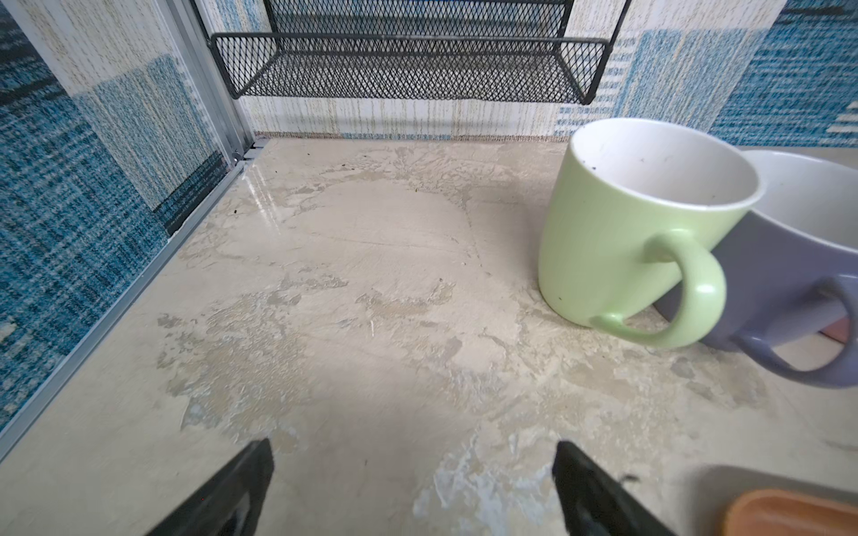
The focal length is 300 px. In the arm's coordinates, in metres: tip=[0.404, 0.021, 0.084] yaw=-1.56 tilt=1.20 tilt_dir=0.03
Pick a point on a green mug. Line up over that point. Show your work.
Green mug: pixel (617, 232)
Going straight down, the gripper lands at: (414, 475)
Error right in the image ≈ 0.099 m
Error up in the image ≈ 0.077 m
Image right, in the arm's axes = (cos(yaw), sin(yaw)) = (cos(-1.56), sin(-1.56)) = (0.011, -1.000)
Image up, in the arm's axes = (-sin(yaw), cos(yaw)) = (1.000, 0.011)
Move = error right · image right + error up · image up = 0.099 · (0.011, -1.000) + 0.077 · (1.000, 0.011) = (0.078, -0.098) m
Target = tip + move = (0.404, 0.021) + (0.078, -0.098) = (0.482, -0.077) m
Length of the move = √(0.078² + (-0.098)²) = 0.125 m
Lined up to begin with (within 0.02 m)? 0.125 ≥ 0.02, so no
